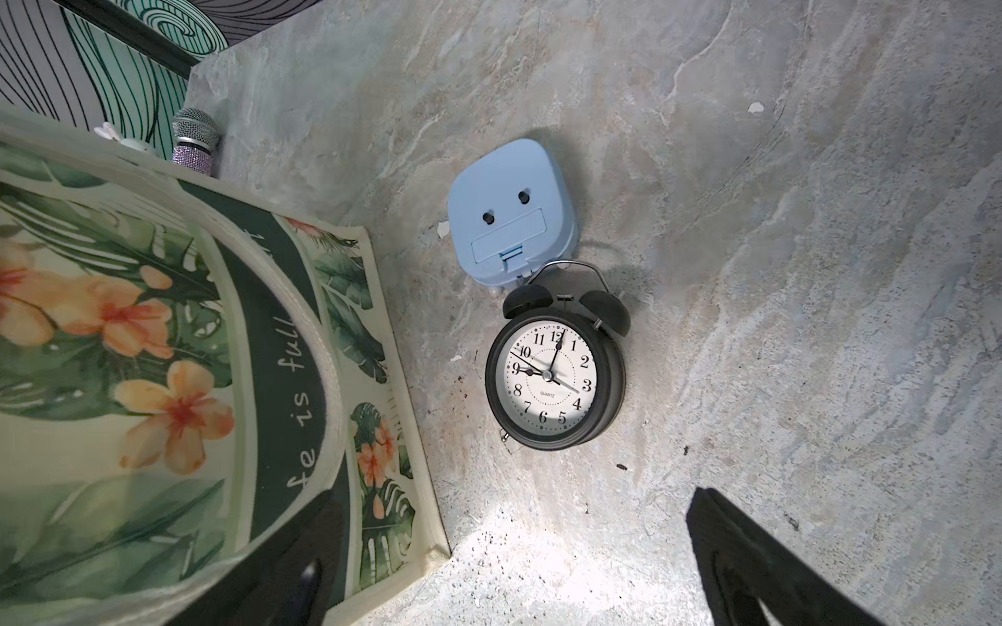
Which is nearest the camera out of the canvas bag and the blue square clock @ (513, 216)?
A: the blue square clock B: the canvas bag
B
How wide is the blue square clock @ (513, 216) where the fingers would close on it?
A: 1 inch B: 2 inches C: 8 inches D: 4 inches
D
i need the depth for the glittery microphone
A: 19 inches B: 42 inches C: 9 inches D: 90 inches
A
How far does the black twin-bell alarm clock @ (553, 374) lie from the point of view of this shot?
A: 5 inches B: 9 inches
B
